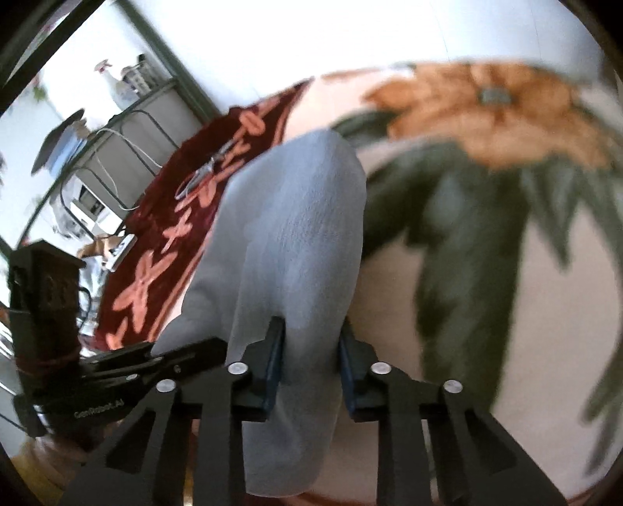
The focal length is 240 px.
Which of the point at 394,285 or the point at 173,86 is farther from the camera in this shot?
the point at 173,86

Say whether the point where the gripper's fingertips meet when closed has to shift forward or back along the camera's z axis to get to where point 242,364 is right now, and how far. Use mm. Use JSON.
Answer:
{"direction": "back", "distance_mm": 50}

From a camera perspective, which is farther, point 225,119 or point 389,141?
point 225,119

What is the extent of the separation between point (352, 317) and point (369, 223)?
0.084m

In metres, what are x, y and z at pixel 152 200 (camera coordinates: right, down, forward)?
(-0.408, -0.155, 0.502)

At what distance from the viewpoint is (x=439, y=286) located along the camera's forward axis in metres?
0.138

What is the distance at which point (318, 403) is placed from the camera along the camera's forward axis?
9.9 cm

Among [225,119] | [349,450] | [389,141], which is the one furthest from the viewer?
[225,119]

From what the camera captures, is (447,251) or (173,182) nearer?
(447,251)

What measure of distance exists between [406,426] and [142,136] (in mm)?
910

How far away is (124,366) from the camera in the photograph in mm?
134

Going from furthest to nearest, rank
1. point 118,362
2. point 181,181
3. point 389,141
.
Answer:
point 181,181
point 389,141
point 118,362

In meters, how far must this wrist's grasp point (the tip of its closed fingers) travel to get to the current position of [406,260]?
0.081

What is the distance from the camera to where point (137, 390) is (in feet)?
0.265

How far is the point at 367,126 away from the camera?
33.5cm

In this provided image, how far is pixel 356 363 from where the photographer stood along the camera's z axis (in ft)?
0.276

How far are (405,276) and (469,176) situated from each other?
120 mm

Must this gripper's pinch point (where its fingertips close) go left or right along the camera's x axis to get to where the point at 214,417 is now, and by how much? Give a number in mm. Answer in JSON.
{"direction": "left", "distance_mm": 29}

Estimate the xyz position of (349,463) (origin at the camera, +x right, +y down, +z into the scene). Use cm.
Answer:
(2.2, 12.1, 10.4)

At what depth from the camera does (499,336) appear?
0.343ft

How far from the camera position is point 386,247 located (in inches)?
6.87

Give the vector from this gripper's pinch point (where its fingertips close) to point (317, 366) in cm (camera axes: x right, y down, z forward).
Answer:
(0.1, 1.1, -2.8)

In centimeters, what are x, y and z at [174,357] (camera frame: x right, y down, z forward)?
(-8.7, 6.1, 12.4)

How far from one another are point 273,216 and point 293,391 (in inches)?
3.81

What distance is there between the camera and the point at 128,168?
55.3 cm
